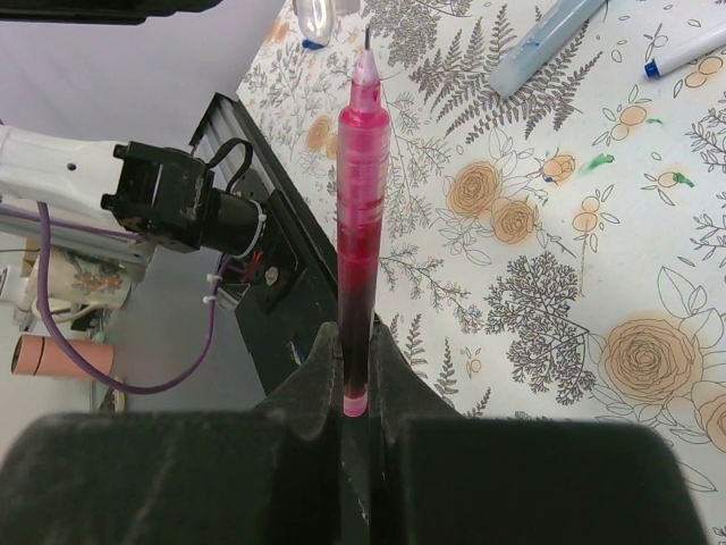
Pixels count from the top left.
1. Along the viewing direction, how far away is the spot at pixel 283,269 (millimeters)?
435 millimeters
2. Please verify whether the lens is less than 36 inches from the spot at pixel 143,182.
Yes
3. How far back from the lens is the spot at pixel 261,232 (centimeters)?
46.6 centimeters
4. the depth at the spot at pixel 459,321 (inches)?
11.1 inches
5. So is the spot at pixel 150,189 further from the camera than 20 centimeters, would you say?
Yes
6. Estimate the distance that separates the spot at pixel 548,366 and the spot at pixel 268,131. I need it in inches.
17.0 inches
